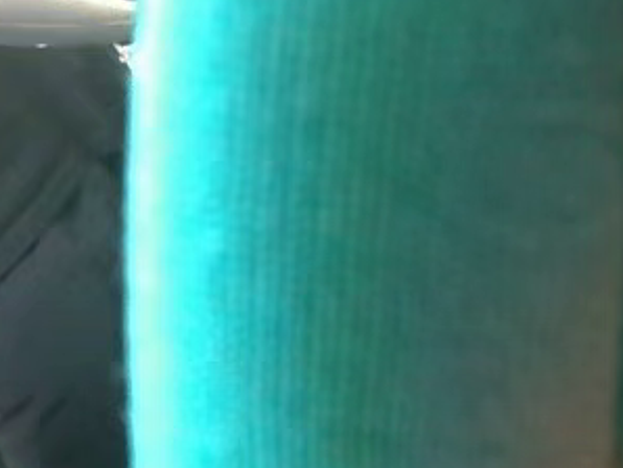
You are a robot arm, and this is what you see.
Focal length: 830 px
**Depth estimate for the point at 233,456, please. (in cm)**
6

**Say the depth of the point at 149,255. (in cm)**
6

**How much depth separates the point at 1,32 from the point at 17,362, in cm?**
21

**Distance of the point at 354,216 from the lens, in cm?**
5

**How far does the point at 32,416 lie from the point of view of this shot, in cm?**
54

